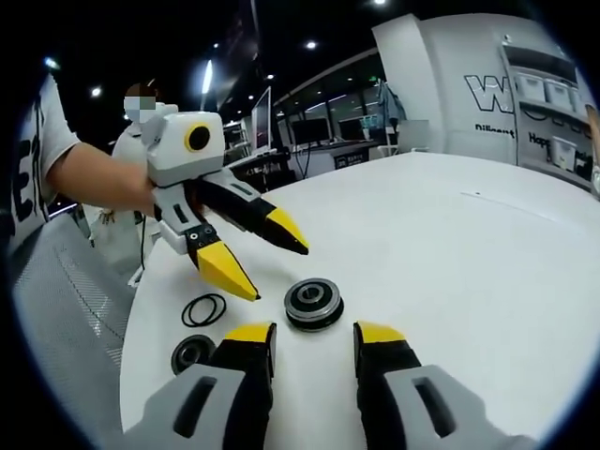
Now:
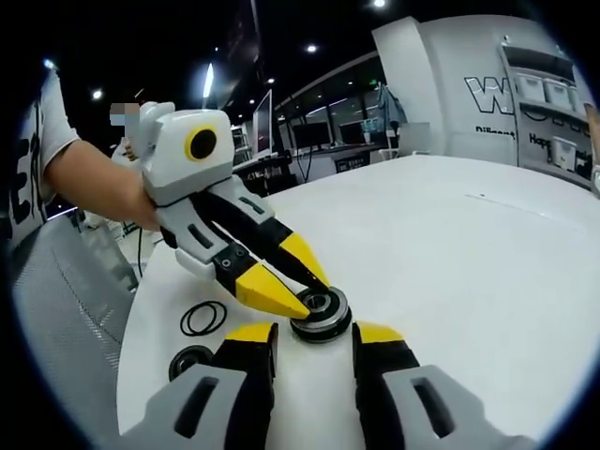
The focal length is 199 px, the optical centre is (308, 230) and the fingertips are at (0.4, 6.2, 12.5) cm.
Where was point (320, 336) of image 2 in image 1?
[313, 325]
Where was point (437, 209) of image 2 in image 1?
[432, 206]
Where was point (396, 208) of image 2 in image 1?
[391, 204]
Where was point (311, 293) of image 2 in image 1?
[306, 285]
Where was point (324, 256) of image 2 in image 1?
[320, 250]
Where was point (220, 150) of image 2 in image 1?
[213, 144]
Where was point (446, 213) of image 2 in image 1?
[441, 210]
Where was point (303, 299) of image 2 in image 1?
[298, 290]
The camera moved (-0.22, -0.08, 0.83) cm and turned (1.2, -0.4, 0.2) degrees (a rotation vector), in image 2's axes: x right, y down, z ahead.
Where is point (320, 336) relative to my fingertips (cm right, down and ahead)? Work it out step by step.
Match in image 1: (313, 325)
Lens distortion: small
Without the rotation = (313, 325) rotated by (-1.2, 0.4, -0.2) degrees = (315, 330)
Shift in y = 330 - 336 = -6 px, too small to triangulate
Depth by eye ≈ 11.4 cm
Right of the camera ≈ 0.7 cm
Down from the camera ≈ 6.8 cm
From the fingertips = (right, down, depth) - fingertips = (0.7, 6.8, 11.4) - (0.4, 6.2, 12.5) = (0.3, 0.6, -1.1) cm
Is that point where the fingertips would close? yes
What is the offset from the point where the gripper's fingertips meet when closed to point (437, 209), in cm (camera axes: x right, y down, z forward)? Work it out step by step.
Match in image 1: (432, 206)
Lens distortion: too large to triangulate
Depth by eye ≈ 26.3 cm
Right of the camera ≈ 20.2 cm
Down from the camera ≈ -3.3 cm
From the fingertips = (right, down, depth) - fingertips = (20.2, -3.3, 26.3) - (0.4, 6.2, 12.5) = (19.8, -9.5, 13.8) cm
Is that point where the fingertips would close? no
